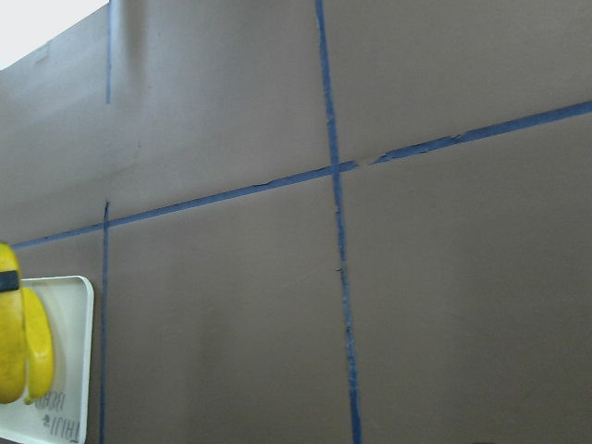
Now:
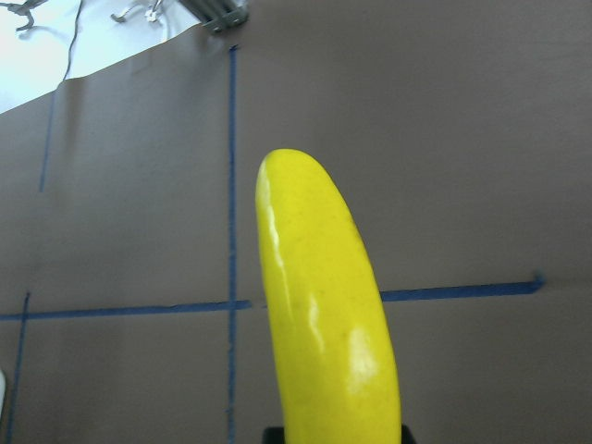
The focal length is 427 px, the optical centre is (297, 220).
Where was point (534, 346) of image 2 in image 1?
out of view
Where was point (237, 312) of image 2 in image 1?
[341, 174]
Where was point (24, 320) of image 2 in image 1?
[106, 228]
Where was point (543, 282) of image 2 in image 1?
out of view
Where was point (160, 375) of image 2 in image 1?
[262, 250]
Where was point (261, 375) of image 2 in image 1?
[375, 229]
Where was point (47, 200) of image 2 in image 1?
[116, 109]
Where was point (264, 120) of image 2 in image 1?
out of view
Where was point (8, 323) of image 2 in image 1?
[89, 233]
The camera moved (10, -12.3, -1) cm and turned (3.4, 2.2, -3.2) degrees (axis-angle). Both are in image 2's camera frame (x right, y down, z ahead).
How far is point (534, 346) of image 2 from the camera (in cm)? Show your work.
Match in image 1: out of view, so can't triangulate
Depth by eye ≈ 34.1 cm
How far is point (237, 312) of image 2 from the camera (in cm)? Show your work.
Match in image 1: (341, 174)
Lens distortion: small
With the camera's turn undone = (341, 174) rotated by (-3.4, -2.2, 3.2) degrees = (326, 202)
Disparity in y = 202 − 312 = -110 px
Pixels from centre = 202 − 220 = -18 px
Depth = (focal length × move down − pixels from centre × move ahead) / disparity = (427 × (-12.3) − (-18) × (-1)) / (-110) = (-5252.1 − 18) / (-110) = -5270.1 / (-110) = 47.9 cm
